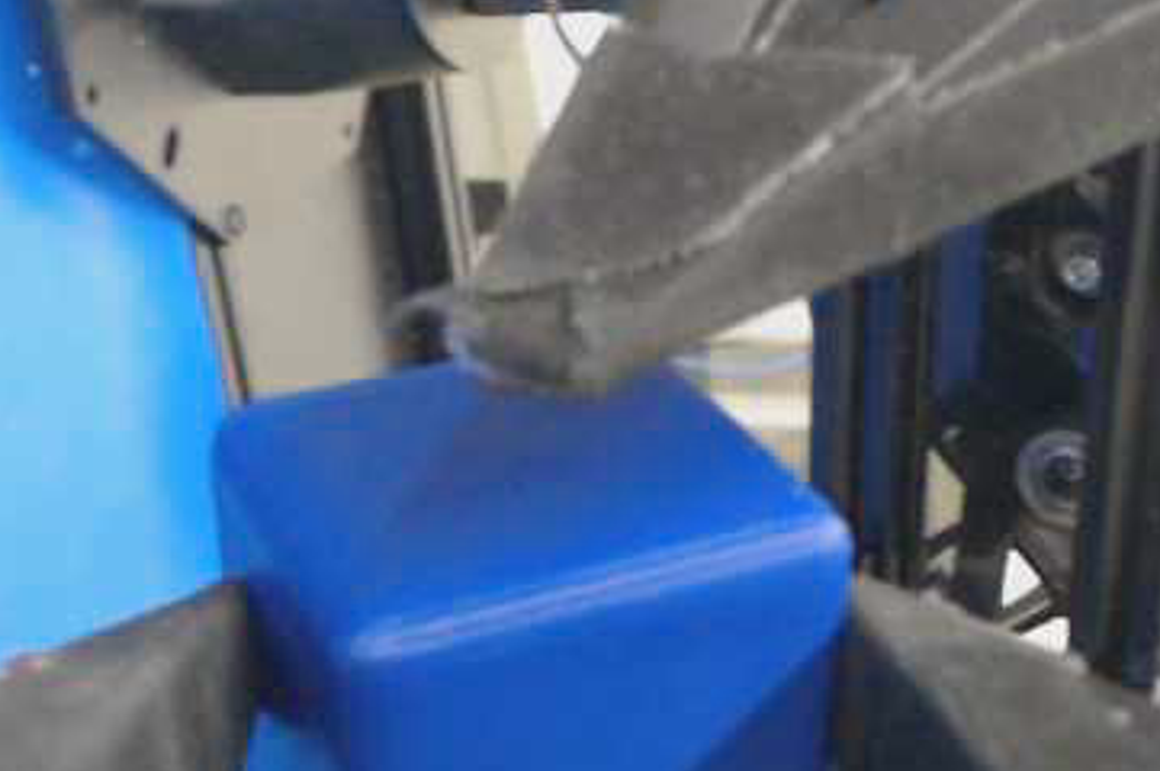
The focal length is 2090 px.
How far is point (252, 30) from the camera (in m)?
0.542
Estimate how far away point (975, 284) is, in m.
0.221
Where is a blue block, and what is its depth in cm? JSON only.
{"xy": [551, 615], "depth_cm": 13.1}
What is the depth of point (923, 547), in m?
0.237
